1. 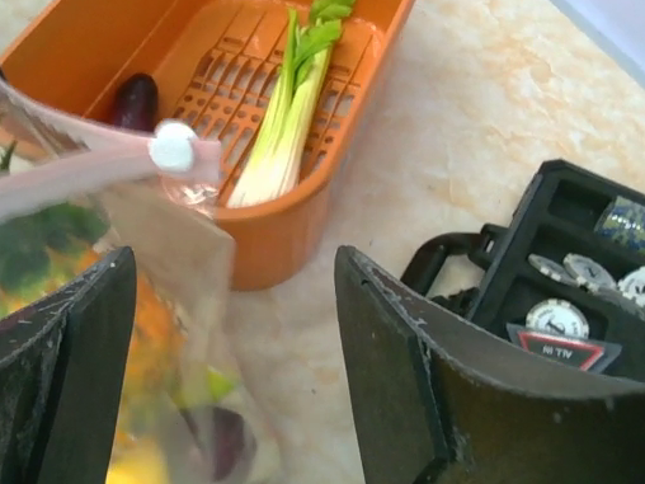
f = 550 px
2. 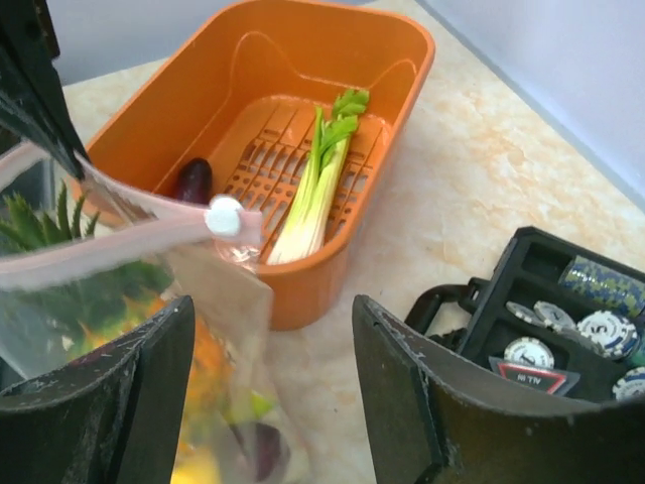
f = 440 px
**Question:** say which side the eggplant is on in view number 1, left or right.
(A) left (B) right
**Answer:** A

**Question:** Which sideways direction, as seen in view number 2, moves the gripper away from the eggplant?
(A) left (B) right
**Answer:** B

